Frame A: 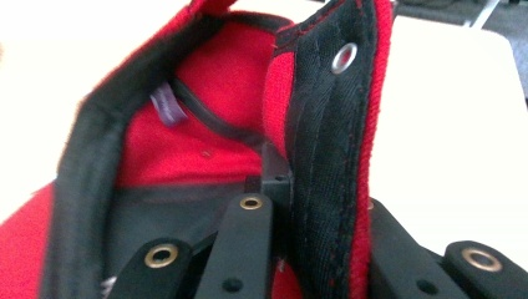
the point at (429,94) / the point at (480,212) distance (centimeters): 12.9
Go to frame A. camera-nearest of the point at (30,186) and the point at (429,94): point at (30,186)
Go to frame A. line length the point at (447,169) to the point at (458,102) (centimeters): 9.0
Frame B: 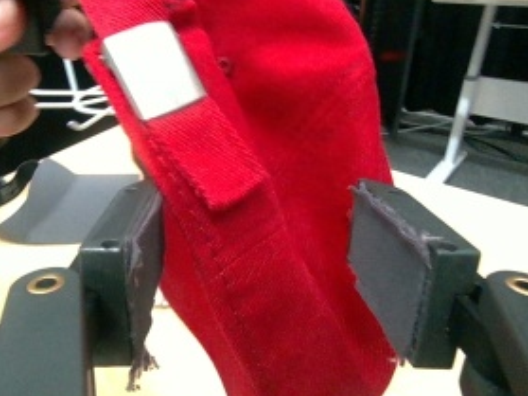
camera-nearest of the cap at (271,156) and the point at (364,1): cap at (271,156)
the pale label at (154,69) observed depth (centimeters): 11.6
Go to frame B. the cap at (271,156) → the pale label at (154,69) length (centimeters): 5.2
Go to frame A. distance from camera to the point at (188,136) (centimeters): 18.9
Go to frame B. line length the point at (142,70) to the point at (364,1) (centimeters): 216.7
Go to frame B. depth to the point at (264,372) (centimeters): 13.8
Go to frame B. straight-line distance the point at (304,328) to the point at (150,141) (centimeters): 8.0
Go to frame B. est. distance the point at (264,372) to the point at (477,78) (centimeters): 175.2
